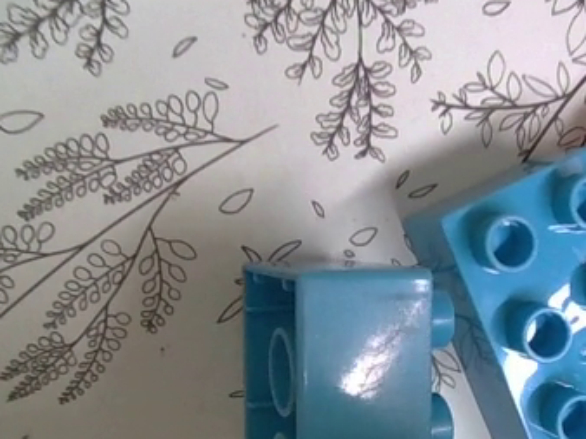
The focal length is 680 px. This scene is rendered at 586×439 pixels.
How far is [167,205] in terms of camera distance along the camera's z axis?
11.8 centimetres

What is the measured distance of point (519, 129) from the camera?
0.423ft

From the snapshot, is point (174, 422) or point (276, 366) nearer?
point (276, 366)

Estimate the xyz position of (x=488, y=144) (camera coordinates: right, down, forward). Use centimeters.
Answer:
(3.7, -1.4, 12.8)

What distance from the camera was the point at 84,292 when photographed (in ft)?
0.378

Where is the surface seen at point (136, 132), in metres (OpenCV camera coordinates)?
(-0.026, -0.014, 0.117)

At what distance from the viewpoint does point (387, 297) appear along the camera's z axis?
0.084 metres

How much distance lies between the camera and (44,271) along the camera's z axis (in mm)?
114

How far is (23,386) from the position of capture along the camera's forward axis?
11.3 centimetres

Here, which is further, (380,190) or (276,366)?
(380,190)

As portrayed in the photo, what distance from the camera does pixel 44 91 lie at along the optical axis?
0.115m

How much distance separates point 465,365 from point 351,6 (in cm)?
6.9

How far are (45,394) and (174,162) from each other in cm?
4.4

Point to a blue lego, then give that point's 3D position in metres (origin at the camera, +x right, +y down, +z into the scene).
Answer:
(352,366), at (0.008, 0.019, 0.084)

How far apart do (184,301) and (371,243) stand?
3.5cm

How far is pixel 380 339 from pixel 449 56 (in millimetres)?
65

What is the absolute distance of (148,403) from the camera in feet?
0.382
